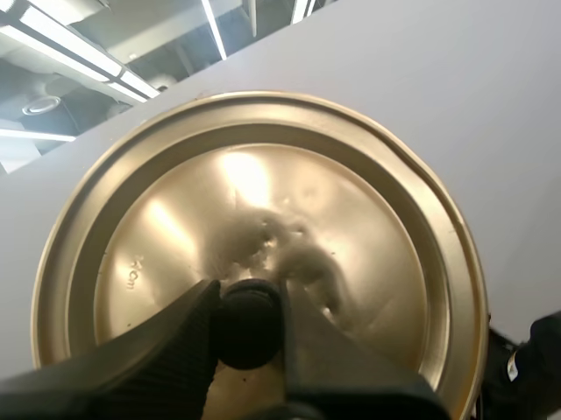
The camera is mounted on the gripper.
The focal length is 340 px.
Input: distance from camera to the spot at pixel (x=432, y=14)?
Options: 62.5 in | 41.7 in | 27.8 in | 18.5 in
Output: 18.5 in
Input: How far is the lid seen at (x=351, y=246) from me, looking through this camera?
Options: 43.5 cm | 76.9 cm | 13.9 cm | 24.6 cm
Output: 13.9 cm
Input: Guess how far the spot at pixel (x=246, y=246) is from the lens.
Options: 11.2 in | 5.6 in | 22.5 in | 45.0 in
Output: 5.6 in
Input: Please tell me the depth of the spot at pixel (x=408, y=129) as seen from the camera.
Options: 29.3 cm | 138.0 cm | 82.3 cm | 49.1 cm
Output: 49.1 cm
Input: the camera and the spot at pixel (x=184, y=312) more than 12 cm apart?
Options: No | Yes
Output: No
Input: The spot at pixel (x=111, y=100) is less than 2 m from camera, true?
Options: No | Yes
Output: No
